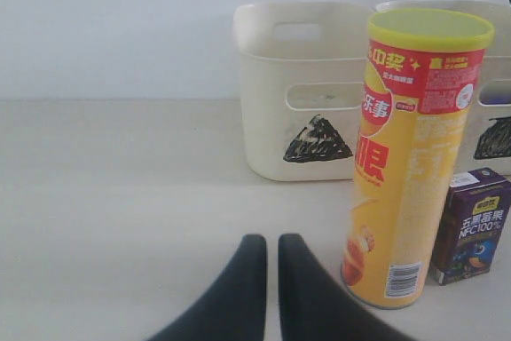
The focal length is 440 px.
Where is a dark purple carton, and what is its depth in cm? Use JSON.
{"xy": [480, 194], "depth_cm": 30.8}
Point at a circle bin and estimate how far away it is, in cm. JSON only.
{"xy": [302, 51], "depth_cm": 63.9}
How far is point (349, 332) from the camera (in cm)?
6.8
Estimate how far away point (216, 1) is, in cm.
60.9
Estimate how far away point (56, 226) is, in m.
0.42
